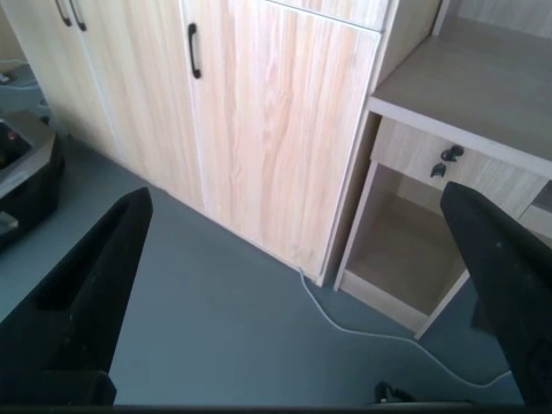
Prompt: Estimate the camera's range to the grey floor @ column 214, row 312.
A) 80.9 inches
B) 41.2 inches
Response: B)

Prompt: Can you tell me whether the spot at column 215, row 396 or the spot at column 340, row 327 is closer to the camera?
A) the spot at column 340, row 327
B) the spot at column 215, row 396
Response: B)

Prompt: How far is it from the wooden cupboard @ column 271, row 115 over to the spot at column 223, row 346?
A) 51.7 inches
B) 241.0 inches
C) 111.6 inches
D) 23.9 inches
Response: D)

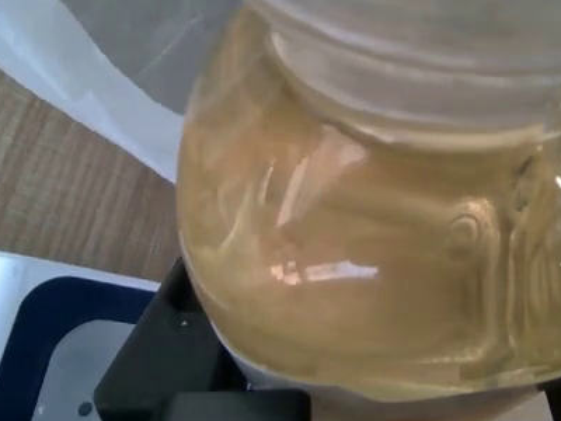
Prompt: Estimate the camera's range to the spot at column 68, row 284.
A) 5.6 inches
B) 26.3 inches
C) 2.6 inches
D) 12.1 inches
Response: A)

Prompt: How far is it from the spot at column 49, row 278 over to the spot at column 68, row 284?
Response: 0.2 inches

